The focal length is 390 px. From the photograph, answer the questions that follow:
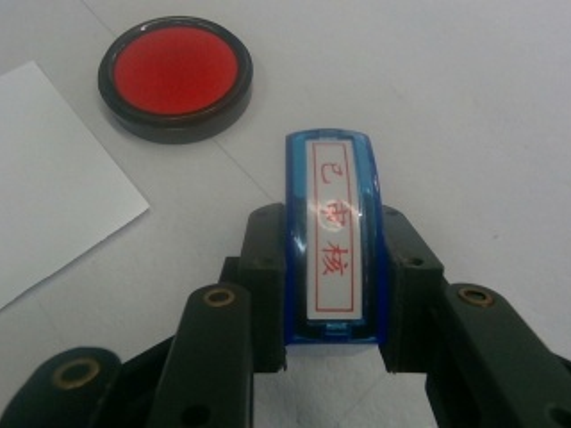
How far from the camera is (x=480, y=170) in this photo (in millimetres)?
174

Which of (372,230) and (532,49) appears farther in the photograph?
(532,49)

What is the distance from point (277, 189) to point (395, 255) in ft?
0.300

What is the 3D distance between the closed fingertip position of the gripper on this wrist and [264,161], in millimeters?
68

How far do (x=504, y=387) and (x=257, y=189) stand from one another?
126 millimetres

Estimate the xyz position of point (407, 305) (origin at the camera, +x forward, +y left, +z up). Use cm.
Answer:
(7.6, -2.4, -1.8)

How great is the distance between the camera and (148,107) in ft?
0.542

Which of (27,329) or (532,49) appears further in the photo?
(532,49)

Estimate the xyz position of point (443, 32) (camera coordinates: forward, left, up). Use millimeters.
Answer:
(215, -88, 101)

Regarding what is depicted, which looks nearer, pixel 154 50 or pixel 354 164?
pixel 354 164

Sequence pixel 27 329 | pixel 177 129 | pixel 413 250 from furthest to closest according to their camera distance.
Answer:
1. pixel 177 129
2. pixel 27 329
3. pixel 413 250

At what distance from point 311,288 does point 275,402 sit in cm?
6.4

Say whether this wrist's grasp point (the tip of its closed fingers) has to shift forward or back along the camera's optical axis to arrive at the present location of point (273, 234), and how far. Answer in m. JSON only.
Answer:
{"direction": "back", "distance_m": 0.022}

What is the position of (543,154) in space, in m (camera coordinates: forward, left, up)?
(0.180, -0.121, 0.028)

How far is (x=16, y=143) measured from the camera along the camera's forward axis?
16.8 cm

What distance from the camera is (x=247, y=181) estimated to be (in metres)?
0.166

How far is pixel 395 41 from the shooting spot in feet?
0.687

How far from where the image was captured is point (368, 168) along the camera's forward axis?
0.308 feet

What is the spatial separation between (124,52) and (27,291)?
112mm

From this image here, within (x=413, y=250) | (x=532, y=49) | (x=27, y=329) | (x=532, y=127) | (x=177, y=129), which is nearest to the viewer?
(x=413, y=250)

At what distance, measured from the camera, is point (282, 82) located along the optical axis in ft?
0.630

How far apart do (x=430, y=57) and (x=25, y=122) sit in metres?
0.201

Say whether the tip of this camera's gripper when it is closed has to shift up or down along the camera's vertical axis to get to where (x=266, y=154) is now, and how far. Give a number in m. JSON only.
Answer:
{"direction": "up", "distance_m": 0.033}

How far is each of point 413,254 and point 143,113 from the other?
0.428 ft

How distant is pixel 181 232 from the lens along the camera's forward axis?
15.4cm

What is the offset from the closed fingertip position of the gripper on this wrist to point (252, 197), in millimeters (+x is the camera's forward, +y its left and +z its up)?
(50, 23, 13)

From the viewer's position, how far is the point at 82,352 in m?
0.060
